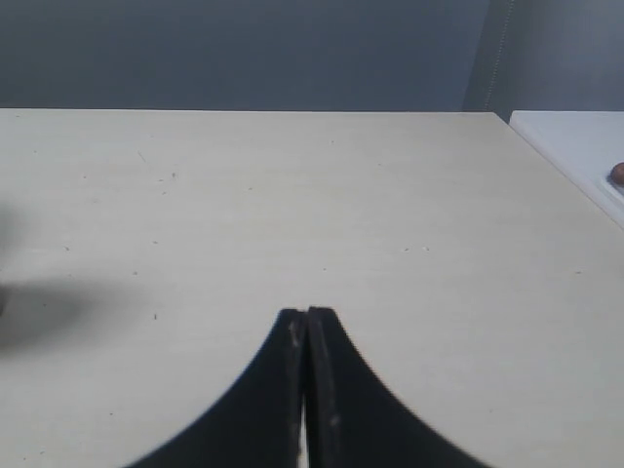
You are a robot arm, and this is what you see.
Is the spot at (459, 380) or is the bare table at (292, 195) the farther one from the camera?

The more distant is the bare table at (292, 195).

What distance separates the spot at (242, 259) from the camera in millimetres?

404mm or so.

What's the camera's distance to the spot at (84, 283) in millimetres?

It's 371mm away.

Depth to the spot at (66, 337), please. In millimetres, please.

Looks like 327mm.

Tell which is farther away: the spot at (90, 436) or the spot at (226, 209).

It would be the spot at (226, 209).

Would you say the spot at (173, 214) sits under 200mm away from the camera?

no

